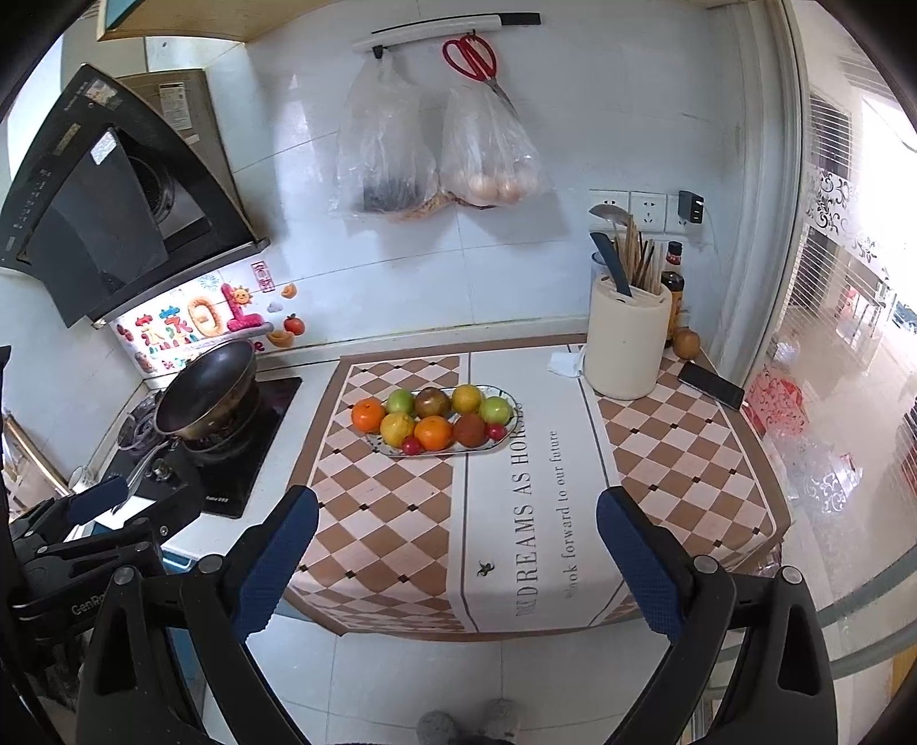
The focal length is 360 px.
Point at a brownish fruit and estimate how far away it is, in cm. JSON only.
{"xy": [469, 430], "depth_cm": 56.3}
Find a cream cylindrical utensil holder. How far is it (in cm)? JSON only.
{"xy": [625, 342], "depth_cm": 54.5}
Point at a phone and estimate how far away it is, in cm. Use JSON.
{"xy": [692, 373], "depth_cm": 62.6}
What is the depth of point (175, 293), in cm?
72.5
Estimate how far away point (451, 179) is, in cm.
52.5
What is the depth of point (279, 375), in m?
0.864
